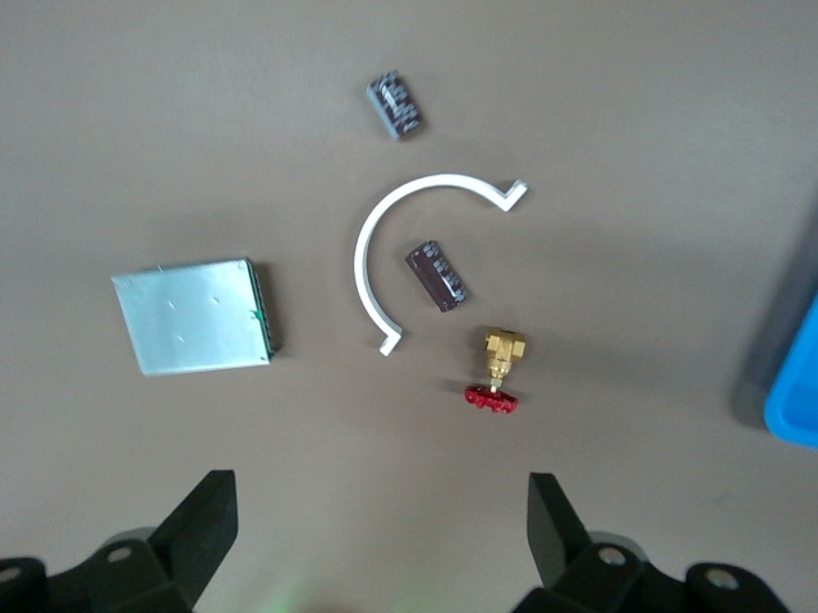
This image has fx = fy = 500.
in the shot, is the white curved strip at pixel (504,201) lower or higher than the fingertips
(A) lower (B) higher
B
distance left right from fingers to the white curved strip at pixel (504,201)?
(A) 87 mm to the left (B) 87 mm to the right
B
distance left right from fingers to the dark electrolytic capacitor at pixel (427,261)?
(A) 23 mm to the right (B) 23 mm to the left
A
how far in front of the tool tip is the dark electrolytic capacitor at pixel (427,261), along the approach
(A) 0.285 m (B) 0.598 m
A
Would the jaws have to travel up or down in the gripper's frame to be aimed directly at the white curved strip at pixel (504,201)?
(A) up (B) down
A
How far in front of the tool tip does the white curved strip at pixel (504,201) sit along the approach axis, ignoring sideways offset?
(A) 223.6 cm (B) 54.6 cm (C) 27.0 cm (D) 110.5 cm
C
